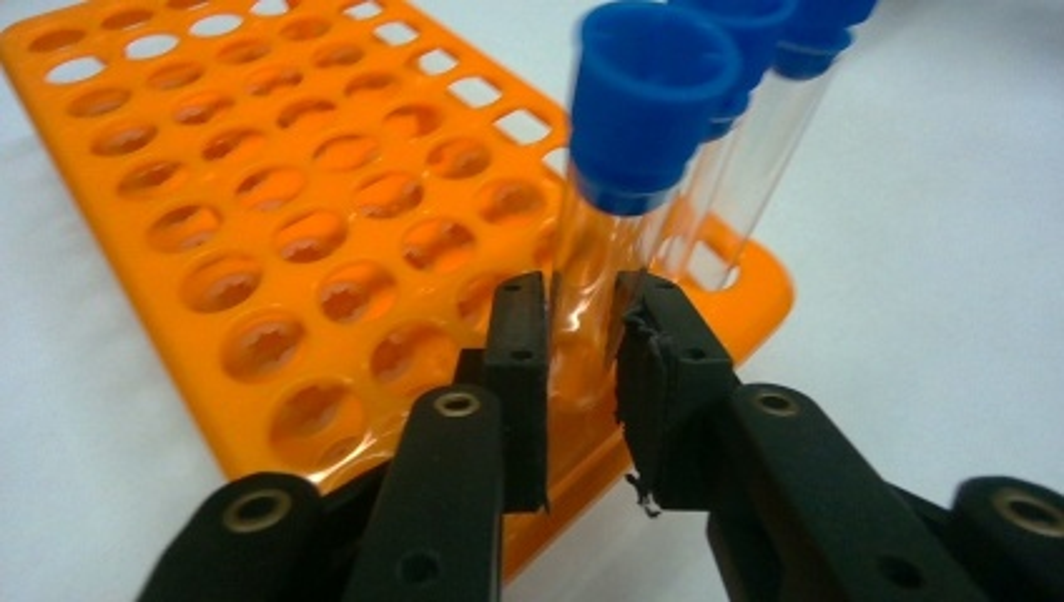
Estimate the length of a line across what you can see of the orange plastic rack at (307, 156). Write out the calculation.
Actual size ~ 12.1 cm
Edges: (124, 283), (507, 74)
Size in pixels = sqrt((507 - 124)**2 + (283 - 74)**2) = 436 px
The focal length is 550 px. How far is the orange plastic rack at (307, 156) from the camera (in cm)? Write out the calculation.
Distance from the camera = focal length * actual size / size in pixels = 550 * 12.1 / 436 = 15.3 cm
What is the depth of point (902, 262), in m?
0.20
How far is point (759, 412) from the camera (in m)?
0.07
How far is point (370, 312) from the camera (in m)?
0.12
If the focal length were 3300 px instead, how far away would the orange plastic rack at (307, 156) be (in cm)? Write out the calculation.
Distance from the camera = focal length * actual size / size in pixels = 3300 * 12.1 / 436 = 91.6 cm
